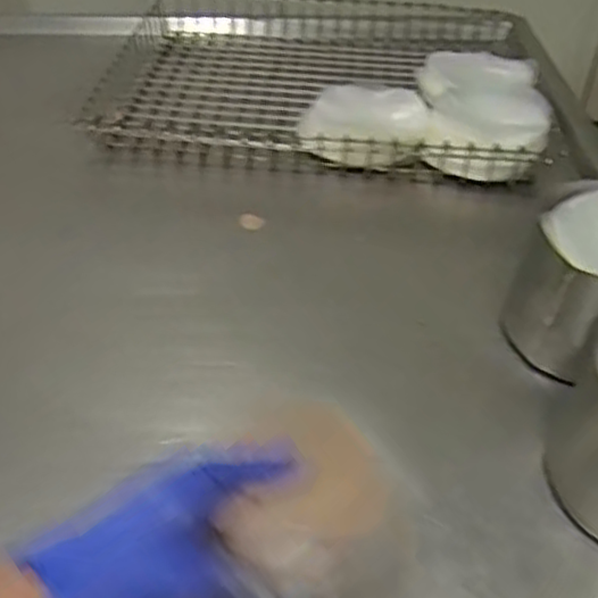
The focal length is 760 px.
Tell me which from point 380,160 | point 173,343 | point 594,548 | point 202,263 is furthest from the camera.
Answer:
point 380,160

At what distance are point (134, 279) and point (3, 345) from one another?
11.9cm

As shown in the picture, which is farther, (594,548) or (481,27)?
(481,27)

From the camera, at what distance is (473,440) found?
21.49 inches

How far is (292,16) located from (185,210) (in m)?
0.519

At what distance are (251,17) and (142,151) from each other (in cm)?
39.4

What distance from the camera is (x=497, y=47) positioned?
1118mm

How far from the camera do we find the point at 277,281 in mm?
669

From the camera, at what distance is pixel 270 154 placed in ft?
2.745

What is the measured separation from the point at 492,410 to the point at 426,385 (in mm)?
53

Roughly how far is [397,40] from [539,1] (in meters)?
1.284

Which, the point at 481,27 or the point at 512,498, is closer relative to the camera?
the point at 512,498

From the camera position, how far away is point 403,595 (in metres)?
0.453

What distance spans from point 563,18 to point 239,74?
4.962 ft

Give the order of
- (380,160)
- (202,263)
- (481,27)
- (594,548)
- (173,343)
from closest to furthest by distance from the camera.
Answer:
(594,548), (173,343), (202,263), (380,160), (481,27)

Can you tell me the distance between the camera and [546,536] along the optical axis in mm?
493

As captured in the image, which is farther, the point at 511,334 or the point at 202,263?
the point at 202,263

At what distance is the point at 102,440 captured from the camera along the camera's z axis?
0.553m

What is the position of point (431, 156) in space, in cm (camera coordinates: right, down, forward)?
(13.7, -14.8, 78.4)

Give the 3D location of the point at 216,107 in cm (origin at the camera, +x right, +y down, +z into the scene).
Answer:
(-10.2, -23.6, 93.7)

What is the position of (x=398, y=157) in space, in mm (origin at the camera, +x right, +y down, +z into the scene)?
(104, -148, 793)

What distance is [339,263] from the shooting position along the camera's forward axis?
0.703 metres

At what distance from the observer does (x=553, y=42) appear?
220.1 cm
